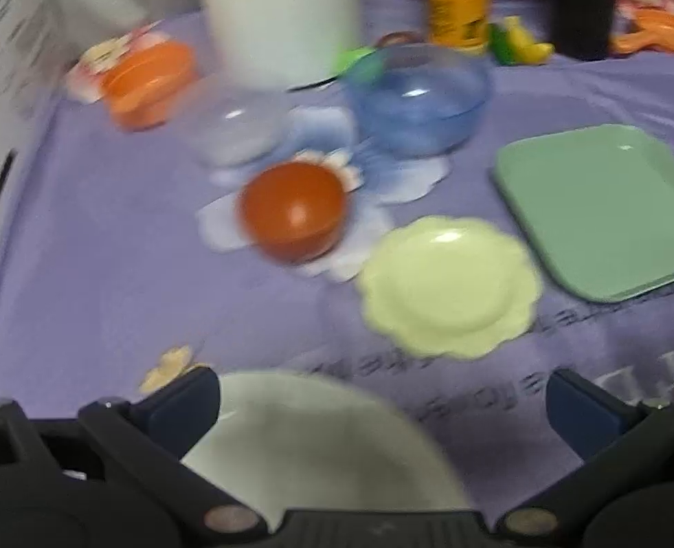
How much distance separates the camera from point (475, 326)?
0.843ft

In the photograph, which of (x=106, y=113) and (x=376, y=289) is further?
(x=106, y=113)

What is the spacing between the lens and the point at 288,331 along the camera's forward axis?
27.4cm

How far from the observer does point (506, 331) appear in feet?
0.826

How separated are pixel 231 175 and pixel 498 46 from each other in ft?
0.877

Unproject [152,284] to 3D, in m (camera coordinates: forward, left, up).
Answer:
(0.307, 0.116, -0.007)

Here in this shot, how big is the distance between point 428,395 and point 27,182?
14.32 inches

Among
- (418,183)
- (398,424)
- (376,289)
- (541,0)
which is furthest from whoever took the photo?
(541,0)

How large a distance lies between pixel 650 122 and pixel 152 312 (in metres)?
0.399

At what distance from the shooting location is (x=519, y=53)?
1.355ft

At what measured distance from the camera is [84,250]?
1.085 ft

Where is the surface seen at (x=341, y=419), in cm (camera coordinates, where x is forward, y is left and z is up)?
(22.3, -0.1, -6.5)

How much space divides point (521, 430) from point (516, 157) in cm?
19.0

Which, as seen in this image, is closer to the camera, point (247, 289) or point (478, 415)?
point (478, 415)

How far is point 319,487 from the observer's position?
8.37 inches

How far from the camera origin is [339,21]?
395 millimetres

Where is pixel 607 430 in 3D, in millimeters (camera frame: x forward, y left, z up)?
(97, -58, -35)

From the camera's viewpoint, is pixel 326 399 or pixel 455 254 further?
pixel 455 254

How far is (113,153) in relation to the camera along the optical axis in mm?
396

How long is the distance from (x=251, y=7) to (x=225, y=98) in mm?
78

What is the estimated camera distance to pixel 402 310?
26.8 cm

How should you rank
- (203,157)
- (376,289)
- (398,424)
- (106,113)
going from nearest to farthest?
(398,424), (376,289), (203,157), (106,113)

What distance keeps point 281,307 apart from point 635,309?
0.660 feet
